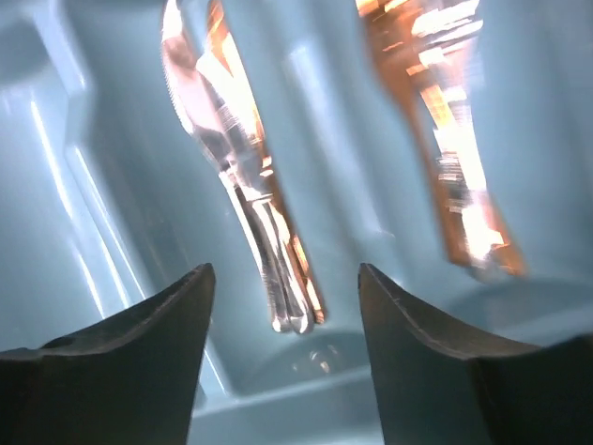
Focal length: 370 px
Please report the distance between the lens and the point at (70, 206). No need to be exact. 25cm.
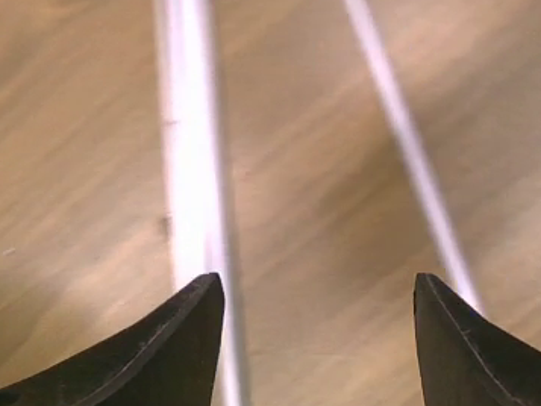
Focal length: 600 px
Please report the distance between the lens and the point at (272, 49). No need to be exact. 21cm.
